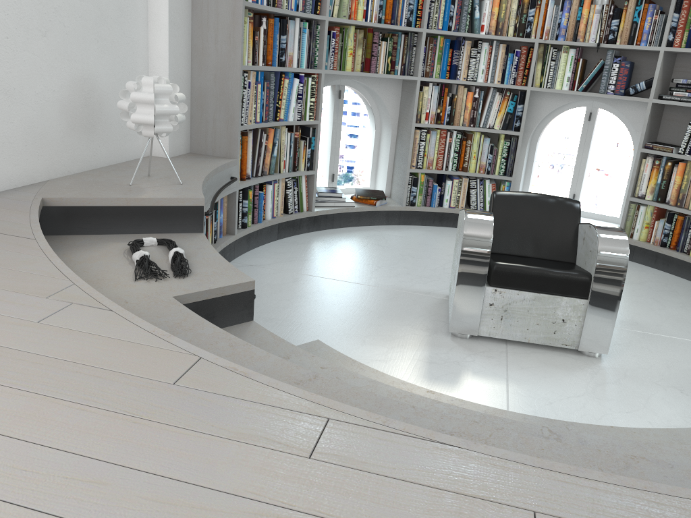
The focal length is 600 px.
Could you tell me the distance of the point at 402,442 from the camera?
114 centimetres

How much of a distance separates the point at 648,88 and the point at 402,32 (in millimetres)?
2021

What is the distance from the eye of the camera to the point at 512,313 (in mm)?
3117

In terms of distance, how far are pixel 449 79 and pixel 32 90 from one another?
331cm

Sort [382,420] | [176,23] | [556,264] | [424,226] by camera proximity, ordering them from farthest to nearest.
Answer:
[424,226] > [176,23] > [556,264] > [382,420]

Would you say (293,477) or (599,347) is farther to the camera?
(599,347)

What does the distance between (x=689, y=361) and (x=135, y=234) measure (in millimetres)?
2908

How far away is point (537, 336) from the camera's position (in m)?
3.13

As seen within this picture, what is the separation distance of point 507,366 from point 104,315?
204 centimetres

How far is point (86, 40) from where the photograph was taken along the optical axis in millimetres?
3019

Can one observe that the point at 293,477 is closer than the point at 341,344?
Yes

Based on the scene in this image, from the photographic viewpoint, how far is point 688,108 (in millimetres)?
4685

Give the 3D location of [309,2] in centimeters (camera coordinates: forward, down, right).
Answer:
(430, -172, -26)

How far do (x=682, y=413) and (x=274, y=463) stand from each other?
232 centimetres

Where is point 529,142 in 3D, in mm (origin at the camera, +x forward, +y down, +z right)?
(5503, -906, 1692)

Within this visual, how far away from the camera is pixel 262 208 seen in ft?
14.3

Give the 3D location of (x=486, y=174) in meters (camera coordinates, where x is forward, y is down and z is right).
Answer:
(5.27, -0.59, 1.24)

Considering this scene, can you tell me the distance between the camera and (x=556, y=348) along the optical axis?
3.20 meters

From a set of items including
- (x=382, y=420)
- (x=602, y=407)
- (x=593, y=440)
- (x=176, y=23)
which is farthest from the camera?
(x=176, y=23)

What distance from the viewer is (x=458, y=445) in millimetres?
1148

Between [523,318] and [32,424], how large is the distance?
2.52 meters

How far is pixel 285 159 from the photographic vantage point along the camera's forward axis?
454 cm

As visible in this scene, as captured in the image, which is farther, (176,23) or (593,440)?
(176,23)
